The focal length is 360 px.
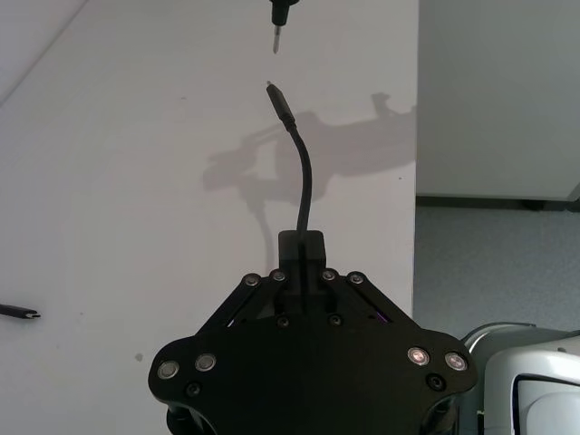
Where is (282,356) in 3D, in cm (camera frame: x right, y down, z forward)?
(-0.2, 4.0, 10.4)

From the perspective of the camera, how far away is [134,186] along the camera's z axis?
0.33 metres

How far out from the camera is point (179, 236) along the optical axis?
0.966 feet

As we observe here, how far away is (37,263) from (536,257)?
1333mm

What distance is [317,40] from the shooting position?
42.5cm

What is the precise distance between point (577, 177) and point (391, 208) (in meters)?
1.12

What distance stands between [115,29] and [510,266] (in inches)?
48.49

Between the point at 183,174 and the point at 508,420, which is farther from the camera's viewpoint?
the point at 508,420

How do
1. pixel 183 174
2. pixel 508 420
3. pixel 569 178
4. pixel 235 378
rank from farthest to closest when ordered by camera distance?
pixel 569 178, pixel 508 420, pixel 183 174, pixel 235 378

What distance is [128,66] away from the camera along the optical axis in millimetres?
457

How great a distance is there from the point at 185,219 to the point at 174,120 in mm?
133

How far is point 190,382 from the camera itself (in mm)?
98

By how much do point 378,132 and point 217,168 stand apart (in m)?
0.15

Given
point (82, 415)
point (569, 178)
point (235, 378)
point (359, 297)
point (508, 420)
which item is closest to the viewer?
point (235, 378)

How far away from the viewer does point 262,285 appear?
14.9cm

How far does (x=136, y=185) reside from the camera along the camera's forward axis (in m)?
0.33

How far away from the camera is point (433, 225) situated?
1.24m

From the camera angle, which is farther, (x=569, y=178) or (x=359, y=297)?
(x=569, y=178)

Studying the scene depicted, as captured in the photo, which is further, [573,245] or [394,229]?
[573,245]

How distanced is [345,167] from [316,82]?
0.12 metres

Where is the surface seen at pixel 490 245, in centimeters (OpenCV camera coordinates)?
(67.4, 8.7, 118.5)

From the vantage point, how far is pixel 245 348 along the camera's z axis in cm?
10.7

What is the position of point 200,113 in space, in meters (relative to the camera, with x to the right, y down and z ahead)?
(-0.094, -0.112, 0.379)
